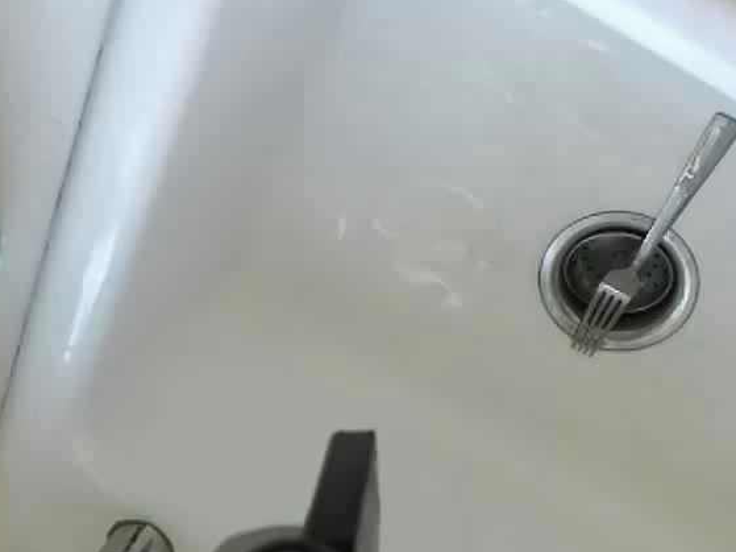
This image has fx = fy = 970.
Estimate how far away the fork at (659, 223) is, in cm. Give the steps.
Real span ~ 20.3 cm
Opposite edges: (577, 351), (729, 116)
Apparent span = sqrt((729 - 577)**2 + (351 - 116)**2) = 280 px
Depth = focal length * real span / apparent span = 970 * 20.3 / 280 = 70.3 cm
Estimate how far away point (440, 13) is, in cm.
59.3
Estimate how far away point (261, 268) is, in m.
0.720
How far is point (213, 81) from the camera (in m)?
0.483
